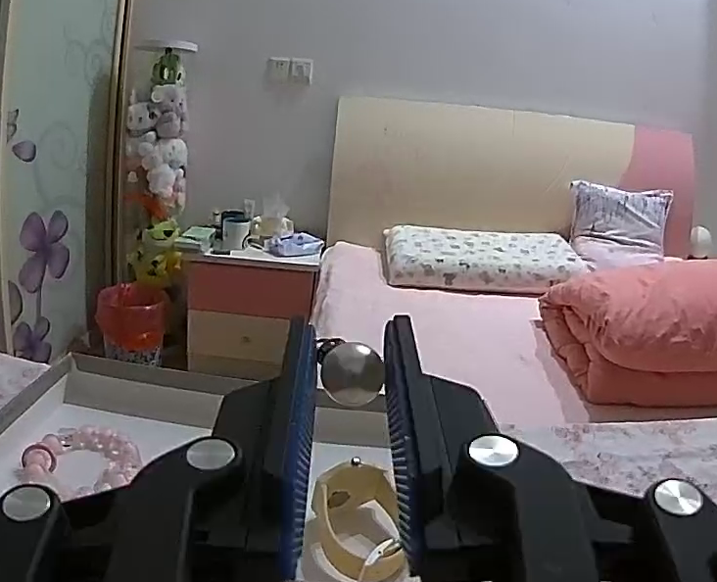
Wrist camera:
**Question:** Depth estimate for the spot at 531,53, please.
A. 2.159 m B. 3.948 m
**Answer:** A

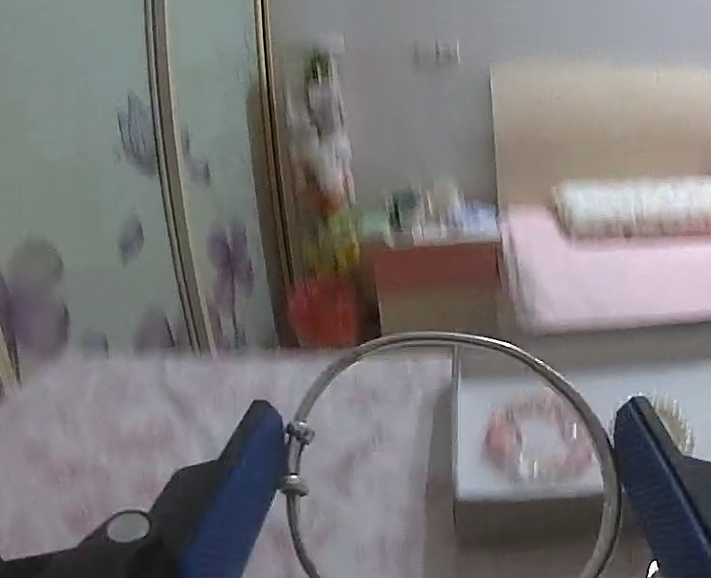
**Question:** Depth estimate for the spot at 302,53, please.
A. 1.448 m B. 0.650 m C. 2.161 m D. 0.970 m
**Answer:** C

